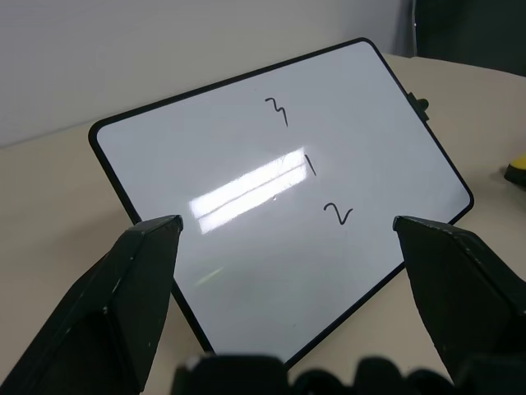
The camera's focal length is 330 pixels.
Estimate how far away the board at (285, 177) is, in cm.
24.2
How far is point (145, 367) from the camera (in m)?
0.07
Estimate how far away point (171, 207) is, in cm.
19.8
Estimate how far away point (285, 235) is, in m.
0.23
